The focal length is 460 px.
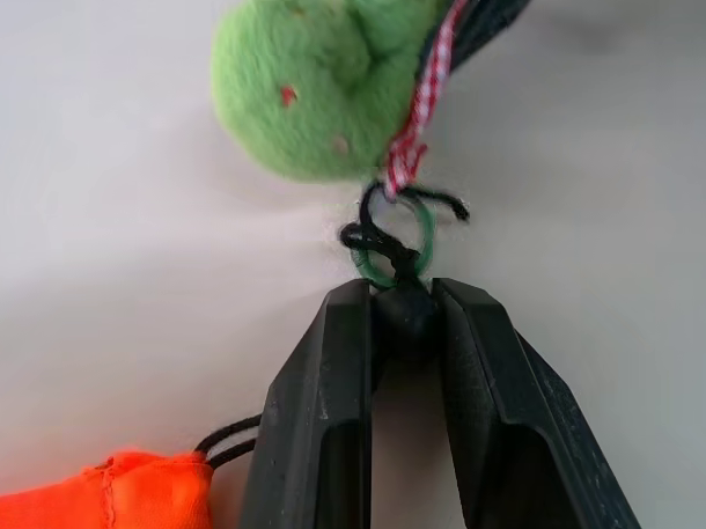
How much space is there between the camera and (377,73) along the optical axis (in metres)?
0.087

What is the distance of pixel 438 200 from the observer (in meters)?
0.111

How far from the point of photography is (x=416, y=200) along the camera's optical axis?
0.362 ft

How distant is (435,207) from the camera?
0.110 meters

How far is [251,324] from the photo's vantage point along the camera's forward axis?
10.0 centimetres

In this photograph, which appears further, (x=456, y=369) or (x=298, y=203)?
(x=298, y=203)

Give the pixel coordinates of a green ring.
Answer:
[427, 229]

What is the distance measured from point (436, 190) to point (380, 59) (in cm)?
3.6

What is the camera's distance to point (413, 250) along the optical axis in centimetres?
10.5

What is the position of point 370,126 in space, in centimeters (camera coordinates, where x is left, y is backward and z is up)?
(-0.3, -8.7, 2.6)

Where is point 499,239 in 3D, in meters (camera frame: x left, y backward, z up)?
(-0.034, -0.107, 0.006)

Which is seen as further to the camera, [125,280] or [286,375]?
[125,280]

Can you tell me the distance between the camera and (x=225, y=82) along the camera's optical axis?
0.081 metres

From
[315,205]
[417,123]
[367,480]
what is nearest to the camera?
[367,480]

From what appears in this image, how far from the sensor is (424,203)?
4.35 inches

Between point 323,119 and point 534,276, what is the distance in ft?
0.190

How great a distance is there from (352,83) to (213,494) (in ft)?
0.265

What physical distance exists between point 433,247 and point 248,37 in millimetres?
58
